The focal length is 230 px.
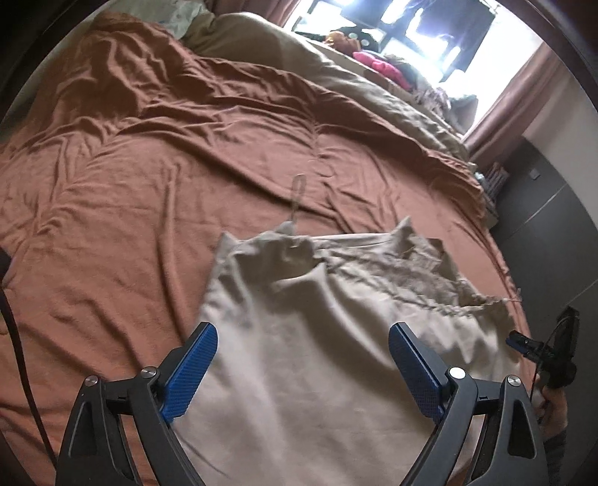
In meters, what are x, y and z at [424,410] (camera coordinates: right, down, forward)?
(0.048, 0.058, 0.065)

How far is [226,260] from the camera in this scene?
0.668 feet

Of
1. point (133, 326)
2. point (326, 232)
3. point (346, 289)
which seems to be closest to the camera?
point (133, 326)

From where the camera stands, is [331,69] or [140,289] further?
[331,69]

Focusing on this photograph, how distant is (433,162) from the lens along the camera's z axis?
644 millimetres

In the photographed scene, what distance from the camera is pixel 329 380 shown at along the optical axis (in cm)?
19.4

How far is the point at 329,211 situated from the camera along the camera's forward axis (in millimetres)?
338

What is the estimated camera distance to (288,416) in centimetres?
16.3

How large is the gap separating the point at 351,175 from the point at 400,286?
0.259m

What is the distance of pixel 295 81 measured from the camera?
20.31 inches

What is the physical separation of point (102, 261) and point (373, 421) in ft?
1.016

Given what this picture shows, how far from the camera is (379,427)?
0.177 m

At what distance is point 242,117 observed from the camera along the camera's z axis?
408 millimetres

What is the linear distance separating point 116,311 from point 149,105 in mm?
408

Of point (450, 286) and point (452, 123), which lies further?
point (452, 123)

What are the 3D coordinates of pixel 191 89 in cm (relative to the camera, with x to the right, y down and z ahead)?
(-24.9, -38.7, 37.6)

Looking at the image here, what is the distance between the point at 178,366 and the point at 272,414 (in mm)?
124
